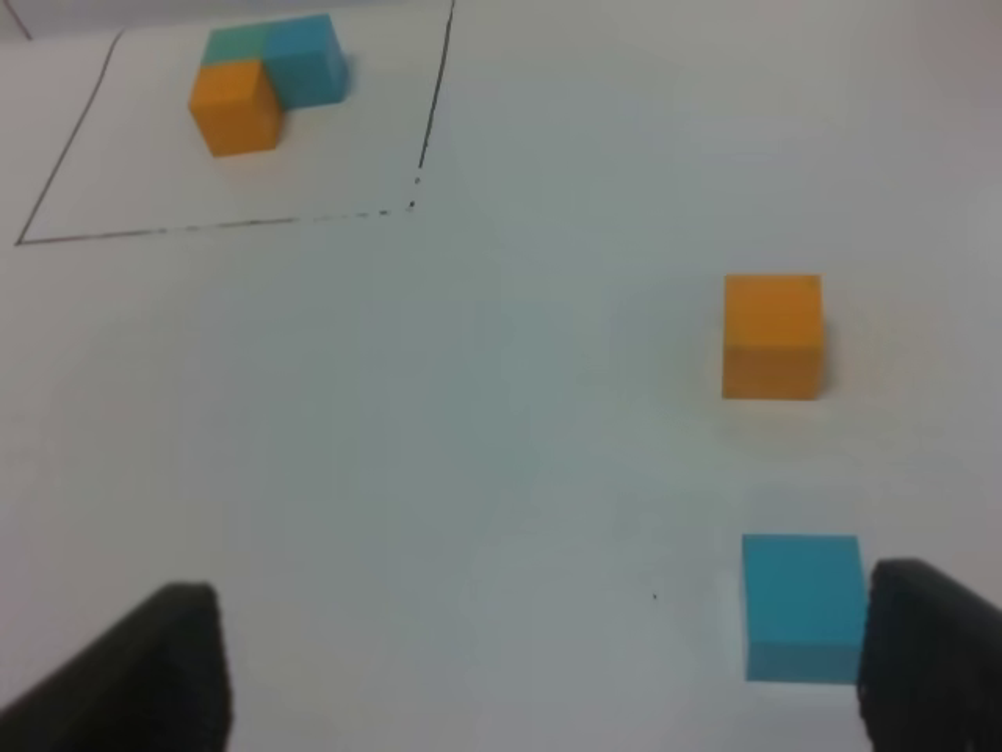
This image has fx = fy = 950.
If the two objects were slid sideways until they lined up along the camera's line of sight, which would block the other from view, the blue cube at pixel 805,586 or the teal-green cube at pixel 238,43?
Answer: the blue cube
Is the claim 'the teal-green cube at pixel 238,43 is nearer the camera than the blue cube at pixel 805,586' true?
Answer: no
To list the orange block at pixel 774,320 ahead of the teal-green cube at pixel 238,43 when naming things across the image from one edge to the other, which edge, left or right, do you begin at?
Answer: right
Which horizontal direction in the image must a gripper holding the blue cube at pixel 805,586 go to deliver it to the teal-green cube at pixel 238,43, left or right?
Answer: left
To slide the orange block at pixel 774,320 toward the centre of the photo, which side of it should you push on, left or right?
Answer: right
